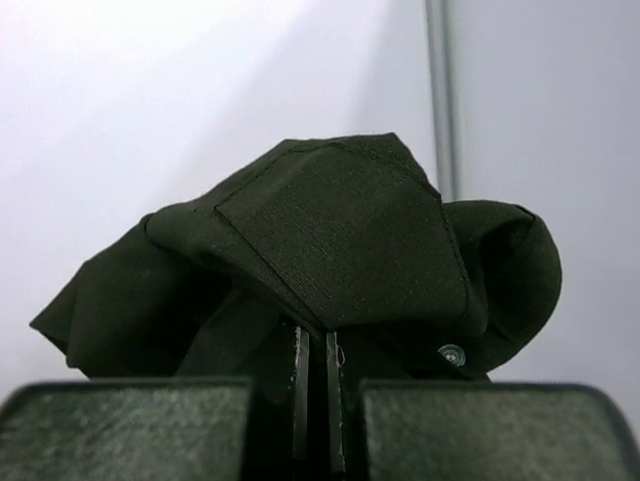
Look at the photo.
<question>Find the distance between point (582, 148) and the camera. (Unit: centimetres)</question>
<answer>46.3</answer>
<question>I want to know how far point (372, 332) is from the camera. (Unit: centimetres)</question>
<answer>11.1</answer>
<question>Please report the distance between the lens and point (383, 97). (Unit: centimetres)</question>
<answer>60.2</answer>
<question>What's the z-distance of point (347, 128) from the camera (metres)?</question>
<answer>0.598</answer>
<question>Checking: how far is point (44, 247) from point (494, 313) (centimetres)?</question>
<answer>57.7</answer>
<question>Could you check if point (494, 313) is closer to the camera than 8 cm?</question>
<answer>No</answer>
